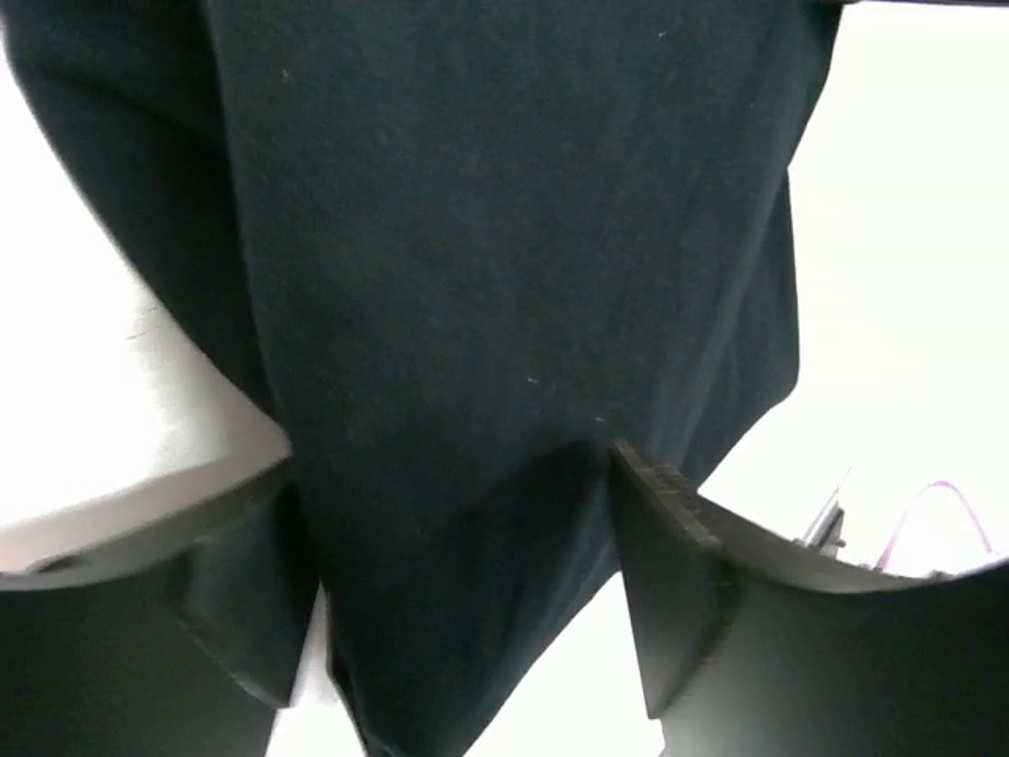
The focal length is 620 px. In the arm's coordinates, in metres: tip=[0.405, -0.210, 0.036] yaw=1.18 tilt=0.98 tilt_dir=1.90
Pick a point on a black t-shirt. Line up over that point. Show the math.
Black t-shirt: pixel (505, 284)
Where the gripper would land: (470, 454)
Offset right in the image ~ 0.007 m
Offset up in the image ~ 0.040 m
Image right, in the arm's axes = (cos(yaw), sin(yaw)) = (cos(1.18), sin(1.18)) = (0.381, 0.925)
Image up, in the arm's axes = (-sin(yaw), cos(yaw)) = (-0.925, 0.381)
Move = offset right * image right + offset up * image up = 0.007 * (0.381, 0.925) + 0.040 * (-0.925, 0.381) = (-0.034, 0.022) m
Target = tip + move = (0.405, -0.210) + (-0.034, 0.022) = (0.371, -0.188) m
Distance to move = sqrt((-0.034)**2 + 0.022**2) = 0.040 m
Lined up before moving (within 0.02 m)? 0.040 >= 0.02, so no
